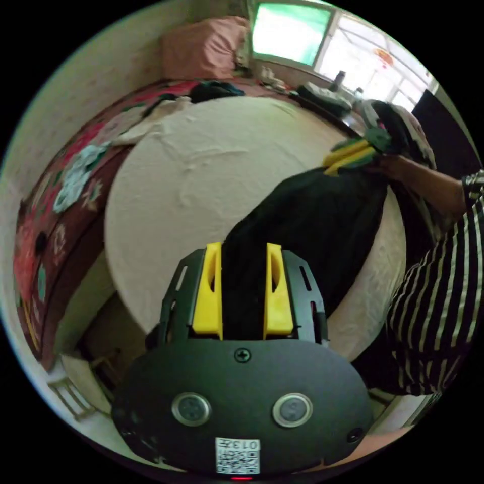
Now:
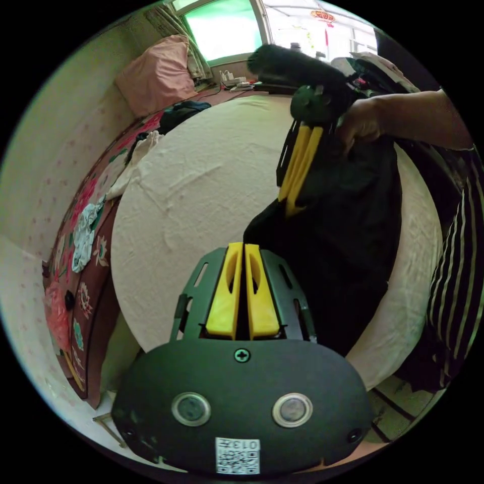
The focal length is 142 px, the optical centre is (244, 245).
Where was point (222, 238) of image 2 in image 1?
[235, 210]
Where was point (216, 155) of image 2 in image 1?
[243, 140]
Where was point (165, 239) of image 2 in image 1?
[179, 196]
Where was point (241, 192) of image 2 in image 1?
[259, 178]
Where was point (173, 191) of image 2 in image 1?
[196, 156]
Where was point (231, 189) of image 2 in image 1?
[251, 173]
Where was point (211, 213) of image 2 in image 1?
[230, 186]
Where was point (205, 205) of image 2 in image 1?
[226, 178]
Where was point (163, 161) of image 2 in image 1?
[190, 127]
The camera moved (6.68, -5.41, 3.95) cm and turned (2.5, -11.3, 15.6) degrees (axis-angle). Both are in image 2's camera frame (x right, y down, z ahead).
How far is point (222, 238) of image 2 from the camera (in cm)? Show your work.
In image 1: (235, 210)
Lens distortion: small
Without the rotation = (235, 210) rotated by (-2.5, 11.3, -15.6) degrees = (255, 216)
Disparity in x = 255 - 222 = 33 px
Pixels from centre = 255 - 244 = 11 px
Depth = (focal length * move right - pixels from centre * move ahead) / disparity = (142 * 6.68 - 11 * 3.95) / 33 = (948.56 - 43.45) / 33 = 905.11 / 33 = 27.4 cm
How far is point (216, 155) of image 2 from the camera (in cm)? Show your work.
In image 1: (243, 140)
Lens distortion: too large to triangulate
Estimated depth ~ 36.0 cm
